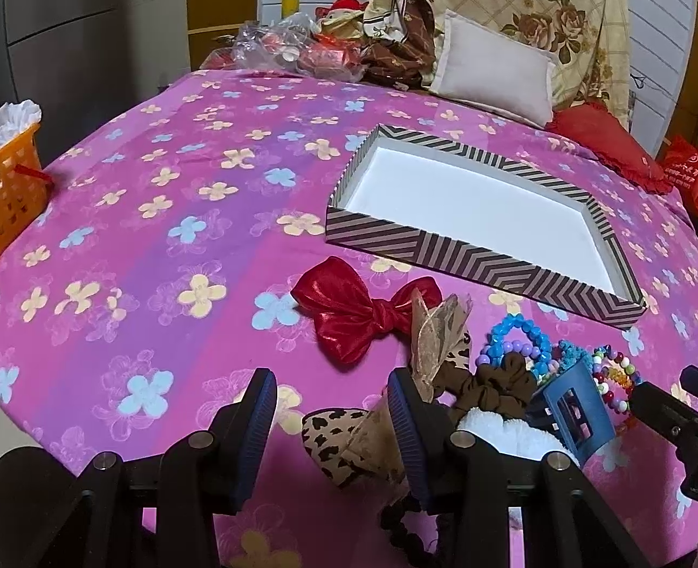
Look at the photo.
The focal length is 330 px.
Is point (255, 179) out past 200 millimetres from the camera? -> Yes
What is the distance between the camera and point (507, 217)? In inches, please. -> 14.0 inches
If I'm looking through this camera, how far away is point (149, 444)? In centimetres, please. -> 15.7 centimetres
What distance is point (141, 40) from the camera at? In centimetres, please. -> 103.2 centimetres
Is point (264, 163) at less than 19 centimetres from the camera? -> No
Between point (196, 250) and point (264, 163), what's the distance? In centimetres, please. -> 16.3 centimetres
